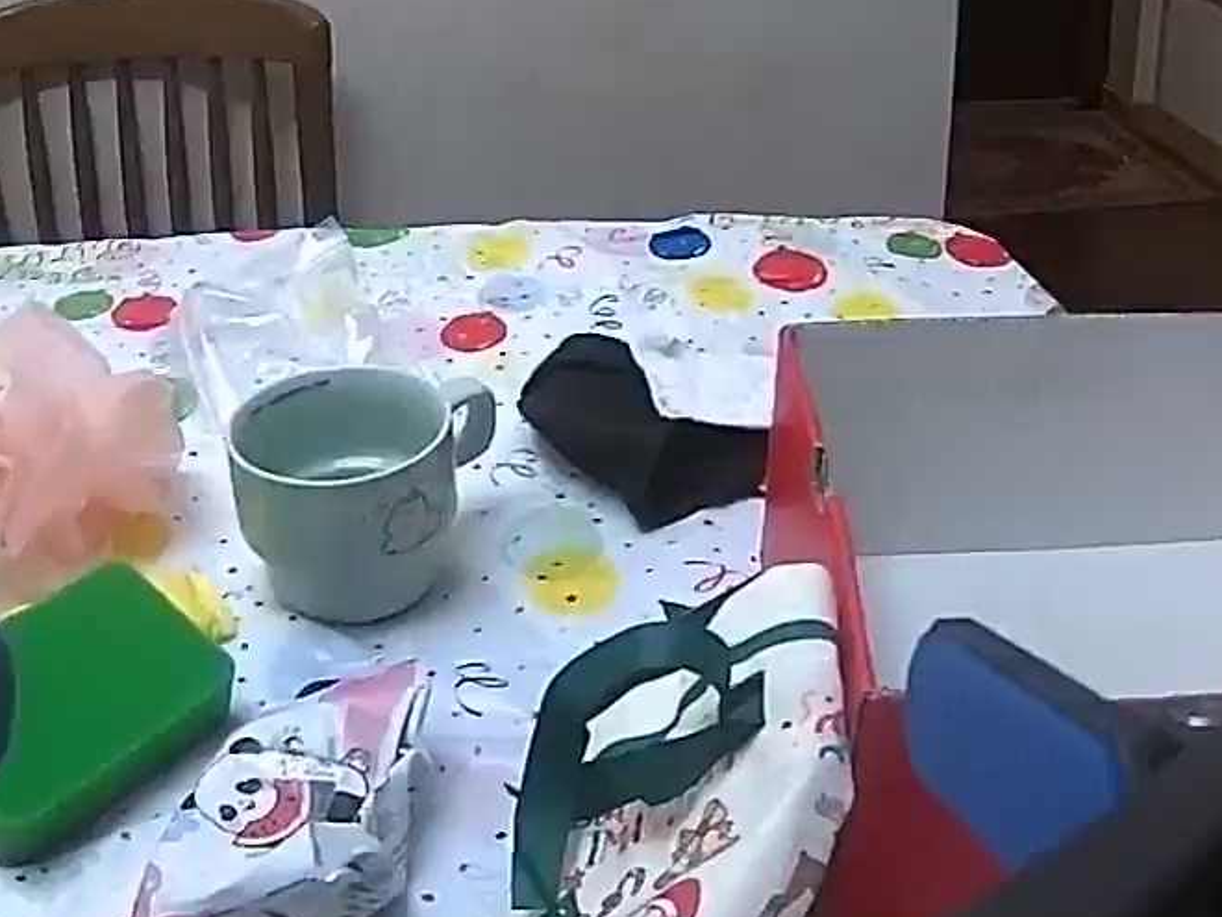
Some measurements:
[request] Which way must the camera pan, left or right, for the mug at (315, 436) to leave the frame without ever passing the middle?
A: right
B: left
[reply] A
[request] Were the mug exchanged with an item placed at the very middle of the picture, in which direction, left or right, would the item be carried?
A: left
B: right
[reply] A
